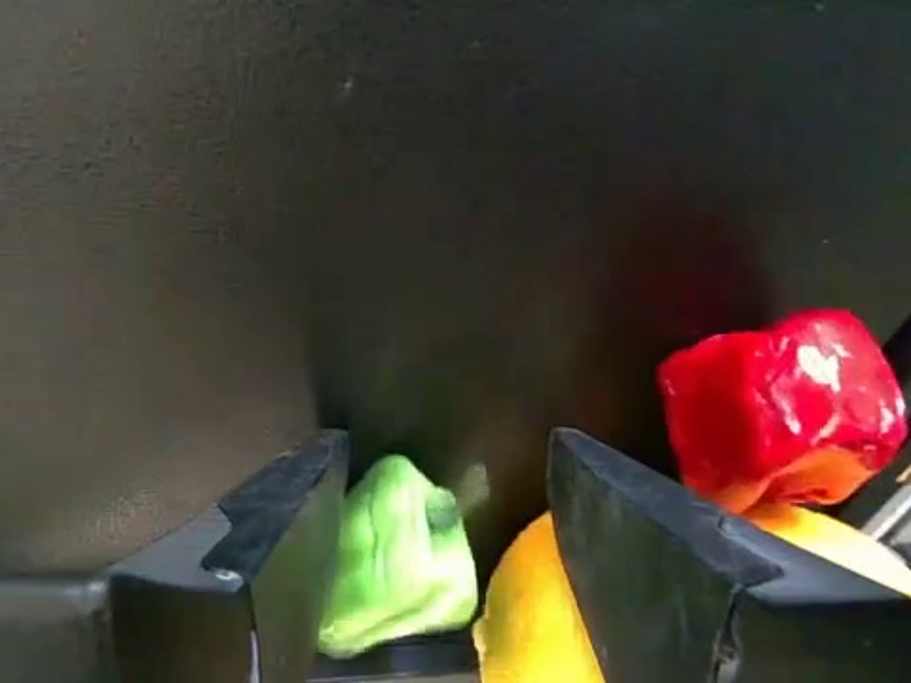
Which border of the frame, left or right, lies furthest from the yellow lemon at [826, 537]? left
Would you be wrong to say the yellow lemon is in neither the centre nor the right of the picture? yes
